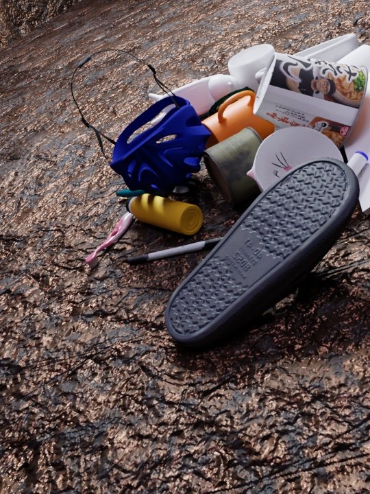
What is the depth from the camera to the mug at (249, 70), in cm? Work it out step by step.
Edge pixels: (264, 43), (242, 86)
Actual size across the view ≈ 9.3 cm
Apparent size = √((264 - 242)² + (86 - 43)²) = 48 px
Focal length ≈ 630 px
Depth = focal length · actual size / apparent size = 630 · 9.3 / 48 = 122.1 cm
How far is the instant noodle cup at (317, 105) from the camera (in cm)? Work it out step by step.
Edge pixels: (260, 81), (359, 110)
Actual size across the view ≈ 14.2 cm
Apparent size = √((359 - 260)² + (110 - 81)²) = 103 px
Depth = focal length · actual size / apparent size = 630 · 14.2 / 103 = 86.9 cm
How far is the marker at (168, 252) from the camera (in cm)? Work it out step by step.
Edge pixels: (127, 262), (218, 241)
Actual size across the view ≈ 12.7 cm
Apparent size = √((218 - 127)² + (262 - 241)²) = 93 px
Depth = focal length · actual size / apparent size = 630 · 12.7 / 93 = 86.0 cm
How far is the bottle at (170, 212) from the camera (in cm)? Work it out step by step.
Edge pixels: (128, 203), (203, 222)
Actual size across the view ≈ 11.3 cm
Apparent size = √((203 - 128)² + (222 - 203)²) = 77 px
Depth = focal length · actual size / apparent size = 630 · 11.3 / 77 = 92.5 cm
